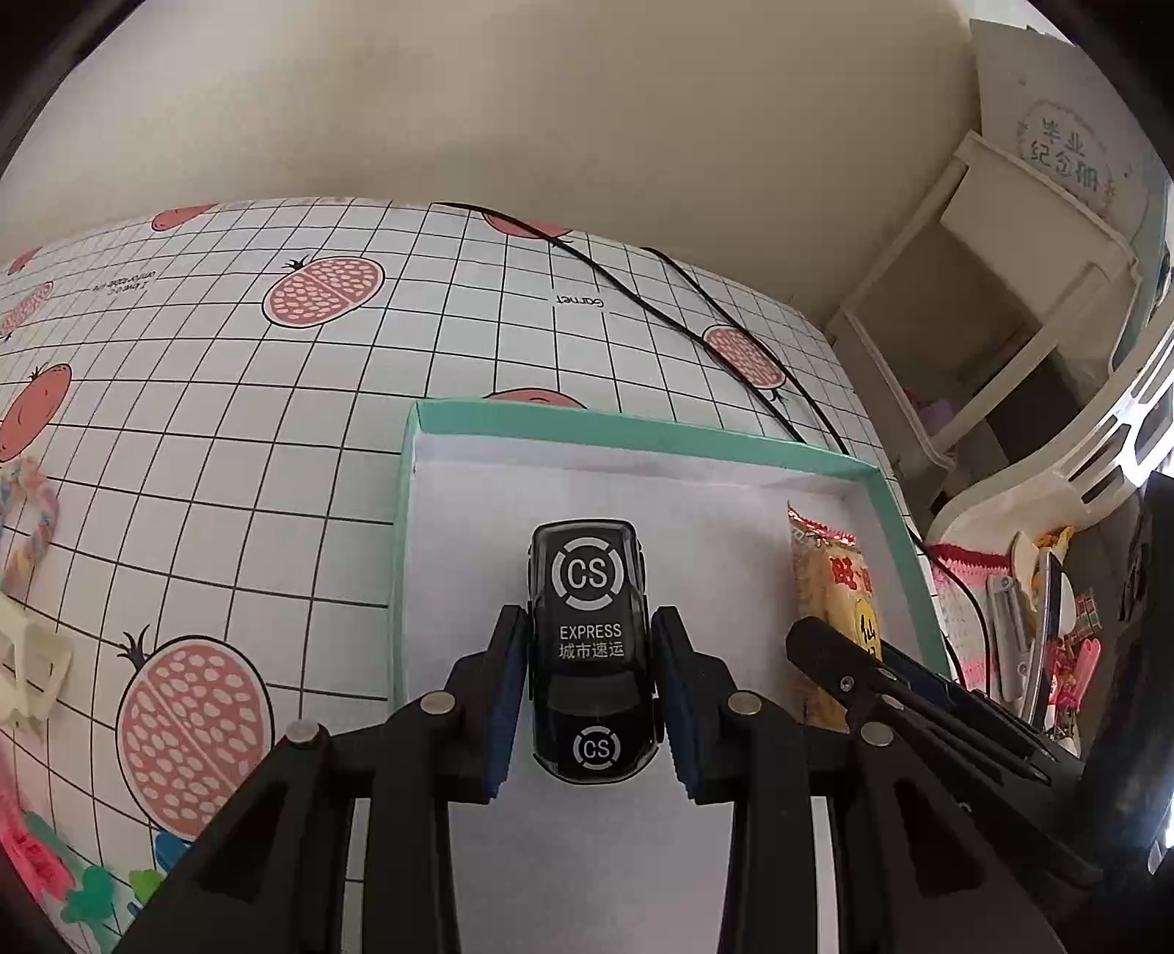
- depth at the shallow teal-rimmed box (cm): 14.3
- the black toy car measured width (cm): 2.9
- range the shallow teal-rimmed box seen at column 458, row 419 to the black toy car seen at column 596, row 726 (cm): 10.3
